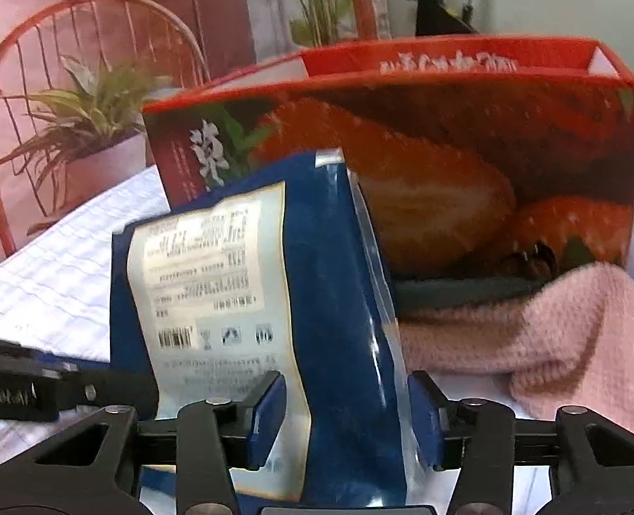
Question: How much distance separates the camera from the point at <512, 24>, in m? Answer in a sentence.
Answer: The point at <512, 24> appears at a camera distance of 1.131 meters.

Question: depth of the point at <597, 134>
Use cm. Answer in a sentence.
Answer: The range from the camera to the point at <597, 134> is 16.7 centimeters.

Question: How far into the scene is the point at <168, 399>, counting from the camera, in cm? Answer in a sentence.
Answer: Looking through the camera, the point at <168, 399> is about 19.1 centimeters away.

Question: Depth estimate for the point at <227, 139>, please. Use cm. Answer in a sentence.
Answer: From the viewpoint of this photo, the point at <227, 139> is 27.3 centimeters away.

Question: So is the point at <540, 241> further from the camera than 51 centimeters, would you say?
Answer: nope

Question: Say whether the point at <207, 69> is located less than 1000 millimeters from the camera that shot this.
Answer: yep

